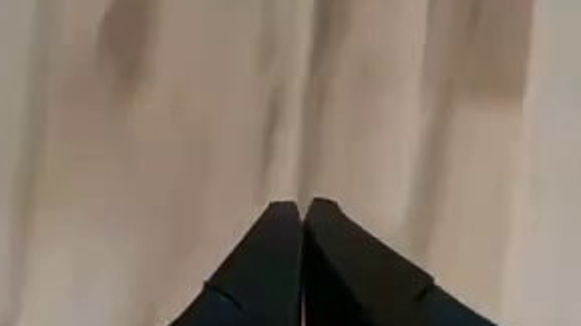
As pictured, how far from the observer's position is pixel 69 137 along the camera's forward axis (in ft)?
0.708

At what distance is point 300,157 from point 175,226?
0.050m

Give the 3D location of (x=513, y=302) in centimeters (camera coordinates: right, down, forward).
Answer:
(8.5, 5.3, 26.2)

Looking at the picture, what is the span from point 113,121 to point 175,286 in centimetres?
6.1

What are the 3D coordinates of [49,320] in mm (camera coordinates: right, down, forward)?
(-82, 53, 219)

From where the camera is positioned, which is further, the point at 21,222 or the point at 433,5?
the point at 433,5

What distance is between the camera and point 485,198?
25.6cm

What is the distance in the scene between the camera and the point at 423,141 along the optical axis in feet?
0.814

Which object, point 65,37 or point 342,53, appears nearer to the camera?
point 65,37

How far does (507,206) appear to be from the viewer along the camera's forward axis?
0.849ft

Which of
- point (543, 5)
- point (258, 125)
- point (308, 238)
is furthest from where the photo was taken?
point (543, 5)

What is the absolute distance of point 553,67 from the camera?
0.259 m

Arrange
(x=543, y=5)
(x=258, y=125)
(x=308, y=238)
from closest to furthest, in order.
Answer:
(x=308, y=238) → (x=258, y=125) → (x=543, y=5)

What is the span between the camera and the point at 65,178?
0.710ft

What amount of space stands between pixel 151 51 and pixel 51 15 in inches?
1.40

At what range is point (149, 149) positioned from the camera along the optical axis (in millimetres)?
223

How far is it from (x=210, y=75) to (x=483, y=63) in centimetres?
10.5

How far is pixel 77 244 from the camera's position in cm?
21.9

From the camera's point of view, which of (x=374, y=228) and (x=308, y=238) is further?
(x=374, y=228)

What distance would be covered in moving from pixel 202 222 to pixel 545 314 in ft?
0.461

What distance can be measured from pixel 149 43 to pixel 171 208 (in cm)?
5.7

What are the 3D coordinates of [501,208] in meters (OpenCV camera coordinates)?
(0.080, 0.017, 0.258)

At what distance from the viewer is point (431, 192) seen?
0.250m
